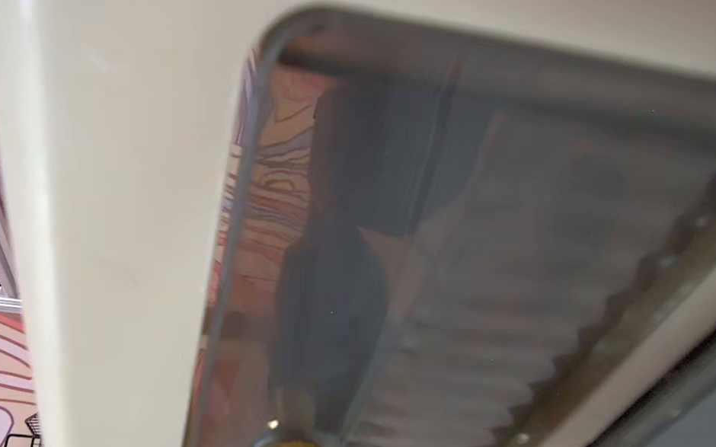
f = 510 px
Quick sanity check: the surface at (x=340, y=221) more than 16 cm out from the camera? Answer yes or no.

no

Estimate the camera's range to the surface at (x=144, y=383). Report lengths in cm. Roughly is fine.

around 8 cm

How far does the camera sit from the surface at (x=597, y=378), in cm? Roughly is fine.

around 10 cm

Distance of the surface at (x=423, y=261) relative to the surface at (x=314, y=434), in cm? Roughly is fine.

around 4 cm

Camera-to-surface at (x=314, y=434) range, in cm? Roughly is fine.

around 9 cm

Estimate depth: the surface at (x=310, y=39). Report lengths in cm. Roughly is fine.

around 6 cm

